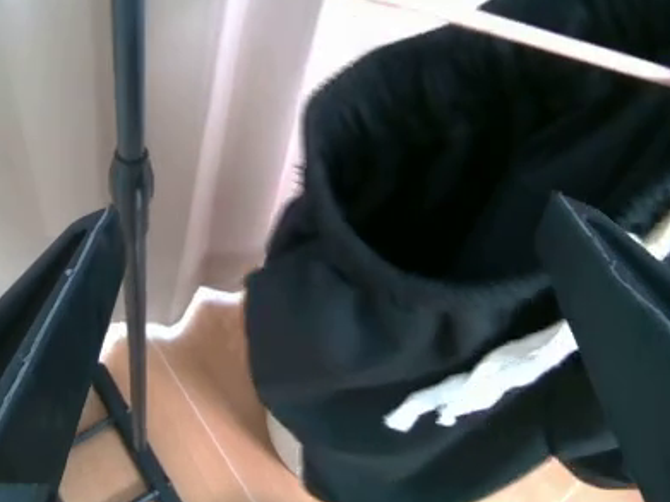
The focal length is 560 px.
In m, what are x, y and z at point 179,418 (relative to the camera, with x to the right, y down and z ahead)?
(-0.338, 0.363, 1.177)

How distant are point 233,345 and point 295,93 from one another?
2.267 feet

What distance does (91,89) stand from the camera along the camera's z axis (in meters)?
0.611

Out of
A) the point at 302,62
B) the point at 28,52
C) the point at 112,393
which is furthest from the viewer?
the point at 112,393

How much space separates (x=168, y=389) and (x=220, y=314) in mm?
228

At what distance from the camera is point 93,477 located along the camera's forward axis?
3.498 ft

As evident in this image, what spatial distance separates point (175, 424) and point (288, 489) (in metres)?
0.275

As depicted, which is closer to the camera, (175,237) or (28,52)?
(28,52)

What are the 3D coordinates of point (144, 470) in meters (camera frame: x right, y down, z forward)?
(-0.384, 0.442, 1.091)

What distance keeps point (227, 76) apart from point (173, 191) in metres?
0.223

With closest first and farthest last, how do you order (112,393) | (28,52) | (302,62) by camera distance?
(28,52), (302,62), (112,393)

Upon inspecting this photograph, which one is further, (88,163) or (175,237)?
(175,237)

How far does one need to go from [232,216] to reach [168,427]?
48.9cm

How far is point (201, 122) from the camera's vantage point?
0.766m

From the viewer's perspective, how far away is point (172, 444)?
44.94 inches

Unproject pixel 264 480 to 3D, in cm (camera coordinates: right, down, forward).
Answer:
(-14.8, 47.7, 114.7)

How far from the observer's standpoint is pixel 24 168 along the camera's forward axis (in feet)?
2.120

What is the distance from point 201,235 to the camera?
1.010 meters

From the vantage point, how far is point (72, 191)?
721 millimetres

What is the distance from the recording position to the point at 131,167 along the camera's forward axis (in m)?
0.409

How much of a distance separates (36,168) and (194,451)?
0.717 metres

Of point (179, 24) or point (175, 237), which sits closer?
point (179, 24)

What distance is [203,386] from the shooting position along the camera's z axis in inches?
48.58
